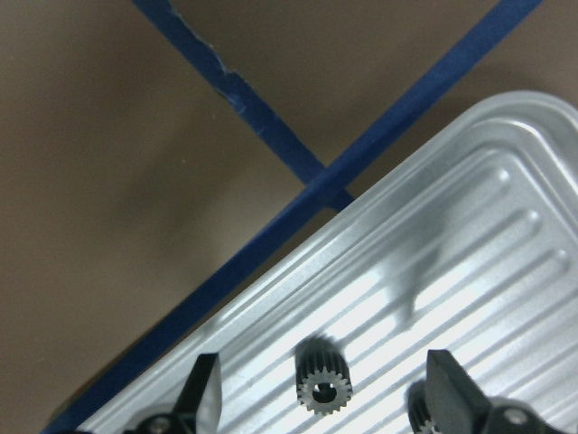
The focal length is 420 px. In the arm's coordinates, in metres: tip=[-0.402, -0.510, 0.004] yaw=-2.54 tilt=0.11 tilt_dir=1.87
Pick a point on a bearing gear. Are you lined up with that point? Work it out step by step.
Bearing gear: at (322, 384)
Spot straight below the gripper: (322, 371)
Error right in the picture ≈ 0.000 m
Error up in the picture ≈ -0.006 m
Picture right, in the arm's axes = (cos(yaw), sin(yaw)) = (cos(-2.54), sin(-2.54)) = (-0.824, -0.566)
Picture up, in the arm's axes = (-sin(yaw), cos(yaw)) = (0.566, -0.824)
Move = error right * picture right + error up * picture up = 0.000 * (-0.824, -0.566) + (-0.006) * (0.566, -0.824) = (-0.003, 0.005) m
New position = tip + move = (-0.402, -0.510) + (-0.003, 0.005) = (-0.405, -0.505) m
Distance to move = sqrt((-0.003)^2 + 0.005^2) = 0.006 m
Lined up (within 0.02 m)? 0.006 < 0.02, so yes
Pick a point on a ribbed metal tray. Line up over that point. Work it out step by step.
Ribbed metal tray: at (470, 227)
Spot straight below the gripper: (322, 371)
Error right in the picture ≈ 0.055 m
Error up in the picture ≈ 0.055 m
Picture right, in the arm's axes = (cos(yaw), sin(yaw)) = (cos(-2.54), sin(-2.54)) = (-0.824, -0.566)
Picture up, in the arm's axes = (-sin(yaw), cos(yaw)) = (0.566, -0.824)
Move = error right * picture right + error up * picture up = 0.055 * (-0.824, -0.566) + 0.055 * (0.566, -0.824) = (-0.014, -0.076) m
New position = tip + move = (-0.402, -0.510) + (-0.014, -0.076) = (-0.416, -0.586) m
Distance to move = sqrt((-0.014)^2 + (-0.076)^2) = 0.077 m
Already lined up (within 0.02 m)? 0.077 >= 0.02, so no
